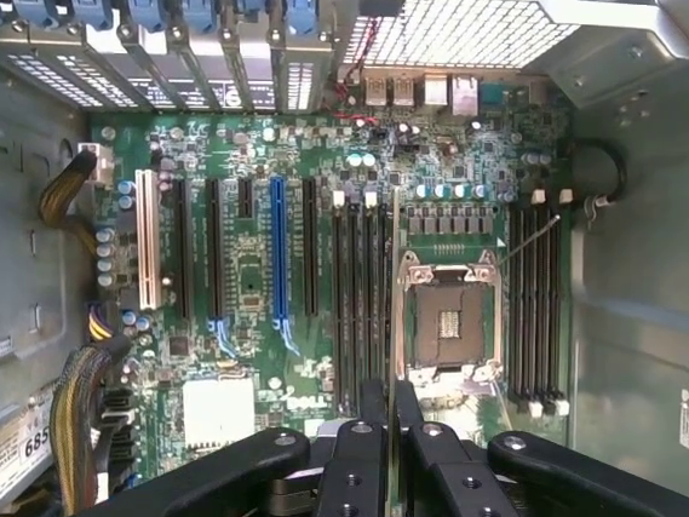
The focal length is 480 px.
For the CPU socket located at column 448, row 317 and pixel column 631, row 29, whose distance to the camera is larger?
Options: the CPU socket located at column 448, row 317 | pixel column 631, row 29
the CPU socket located at column 448, row 317
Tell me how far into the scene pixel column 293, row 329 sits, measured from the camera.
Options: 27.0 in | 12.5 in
12.5 in
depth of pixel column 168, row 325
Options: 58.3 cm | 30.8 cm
30.8 cm
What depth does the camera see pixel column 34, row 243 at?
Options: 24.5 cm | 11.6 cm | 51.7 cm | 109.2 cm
24.5 cm
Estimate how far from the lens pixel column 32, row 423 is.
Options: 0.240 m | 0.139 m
0.240 m
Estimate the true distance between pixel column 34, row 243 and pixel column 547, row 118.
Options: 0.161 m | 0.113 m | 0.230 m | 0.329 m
0.329 m
